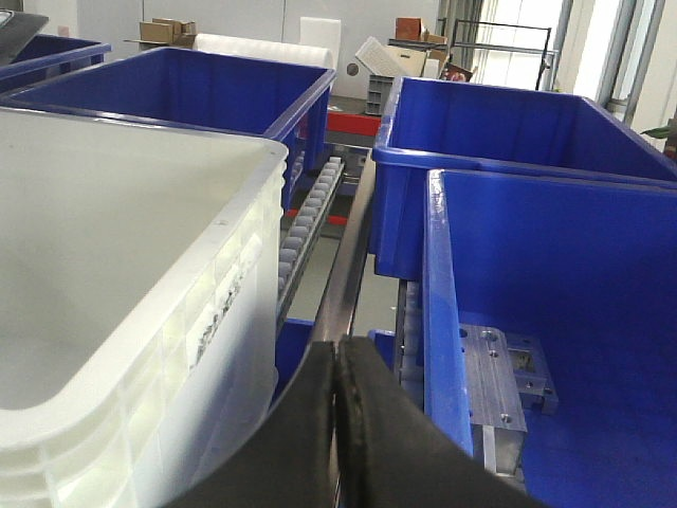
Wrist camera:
measured depth of the spot at pixel 380,397 (cm)	8.9
camera-to-spot at pixel 599,362 distance (cm)	56.9
the spot at pixel 644,198 to the spot at pixel 465,401 dist (cm)	37.8
spatial distance the spot at pixel 599,362 to the spot at pixel 582,406 (cm)	8.7
the spot at pixel 573,259 distance to camera (cm)	59.0
camera range to the spot at pixel 582,406 (cm)	50.3
